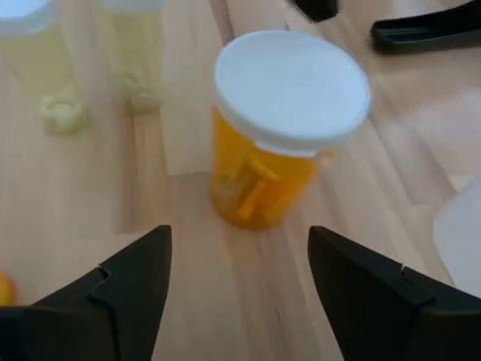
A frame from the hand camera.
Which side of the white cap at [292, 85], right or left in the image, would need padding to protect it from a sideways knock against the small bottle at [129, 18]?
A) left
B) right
A) left
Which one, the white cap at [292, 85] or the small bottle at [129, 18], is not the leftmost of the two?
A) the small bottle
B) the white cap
B) the white cap
